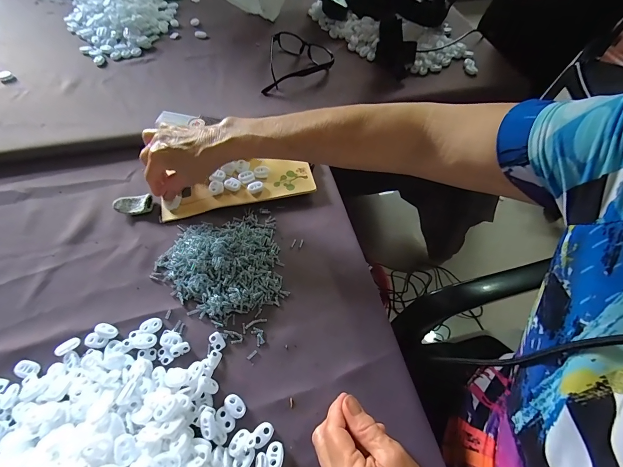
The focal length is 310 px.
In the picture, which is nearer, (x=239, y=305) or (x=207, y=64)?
(x=239, y=305)

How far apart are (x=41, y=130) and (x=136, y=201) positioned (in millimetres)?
213

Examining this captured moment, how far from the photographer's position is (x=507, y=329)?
0.541 metres

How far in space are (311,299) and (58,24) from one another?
782 mm

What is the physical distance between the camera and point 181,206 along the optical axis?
0.420 meters

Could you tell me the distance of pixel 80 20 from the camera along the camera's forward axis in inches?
24.94

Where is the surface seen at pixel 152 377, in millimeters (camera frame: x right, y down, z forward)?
(-152, 139, 300)

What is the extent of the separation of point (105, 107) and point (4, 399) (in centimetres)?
42.5

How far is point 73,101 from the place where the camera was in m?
0.515

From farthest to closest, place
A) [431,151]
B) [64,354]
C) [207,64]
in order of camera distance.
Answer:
[207,64] → [64,354] → [431,151]

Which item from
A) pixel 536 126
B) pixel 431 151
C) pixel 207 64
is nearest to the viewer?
pixel 536 126

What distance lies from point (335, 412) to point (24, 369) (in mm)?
310

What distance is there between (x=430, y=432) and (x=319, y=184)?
0.311 m

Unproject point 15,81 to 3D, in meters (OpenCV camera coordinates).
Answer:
(-0.514, -0.264, 0.542)

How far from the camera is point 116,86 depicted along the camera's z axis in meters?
0.539

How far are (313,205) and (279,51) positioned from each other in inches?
14.83

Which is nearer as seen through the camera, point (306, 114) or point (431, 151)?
point (431, 151)

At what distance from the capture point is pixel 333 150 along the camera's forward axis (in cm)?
32.7

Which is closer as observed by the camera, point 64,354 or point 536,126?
point 536,126

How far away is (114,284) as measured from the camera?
36.2 cm

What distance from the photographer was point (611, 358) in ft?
0.644

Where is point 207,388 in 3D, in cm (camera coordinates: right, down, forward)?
(-9.9, 14.7, 29.7)

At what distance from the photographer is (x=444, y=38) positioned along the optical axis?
0.627 m
